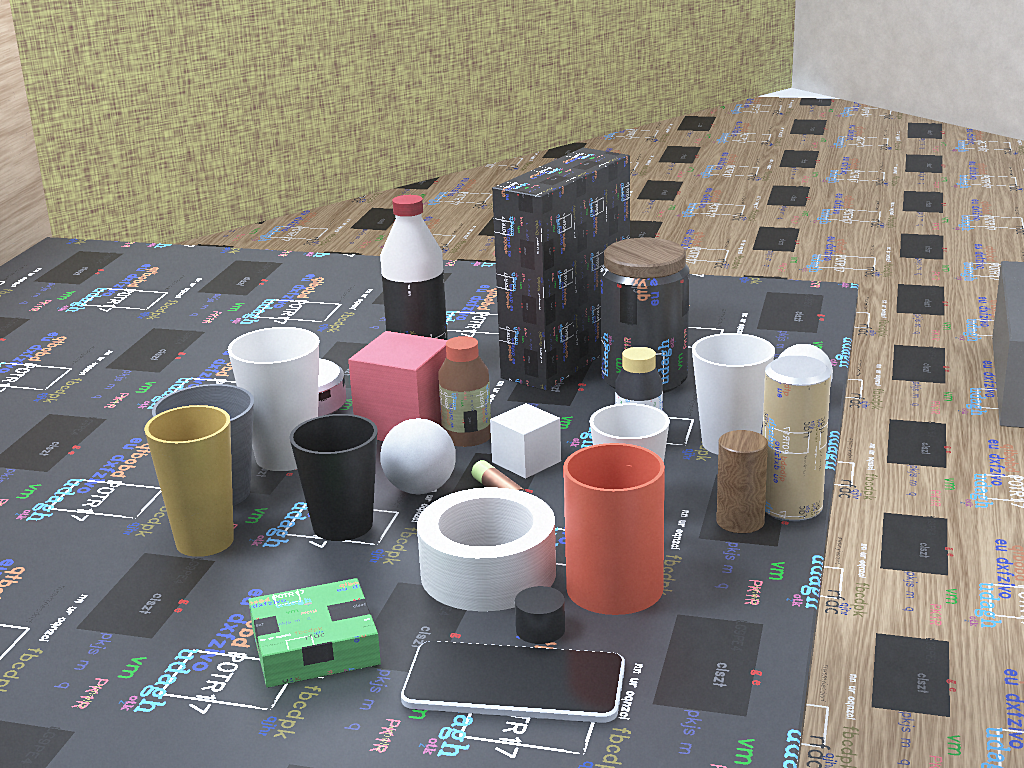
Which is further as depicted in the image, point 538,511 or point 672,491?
point 672,491

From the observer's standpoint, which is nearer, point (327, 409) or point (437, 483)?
point (437, 483)

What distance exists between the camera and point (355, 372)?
1366 mm

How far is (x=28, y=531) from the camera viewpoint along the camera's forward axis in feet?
4.124

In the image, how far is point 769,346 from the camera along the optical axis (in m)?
1.320

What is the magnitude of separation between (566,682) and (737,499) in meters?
0.256

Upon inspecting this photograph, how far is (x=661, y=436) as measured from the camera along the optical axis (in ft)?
3.940

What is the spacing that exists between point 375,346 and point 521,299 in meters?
0.160

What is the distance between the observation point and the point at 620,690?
1015 millimetres

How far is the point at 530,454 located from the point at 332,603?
0.928 feet

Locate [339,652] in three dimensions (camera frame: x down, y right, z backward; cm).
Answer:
(19.4, -12.5, -104.8)

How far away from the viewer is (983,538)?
2.644m

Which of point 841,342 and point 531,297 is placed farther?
point 841,342

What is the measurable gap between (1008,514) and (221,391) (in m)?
1.862

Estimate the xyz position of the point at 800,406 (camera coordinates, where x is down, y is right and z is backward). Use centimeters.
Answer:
(1.8, 23.3, -117.3)

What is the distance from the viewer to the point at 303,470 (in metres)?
1.196

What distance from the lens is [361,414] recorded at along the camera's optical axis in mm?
1383
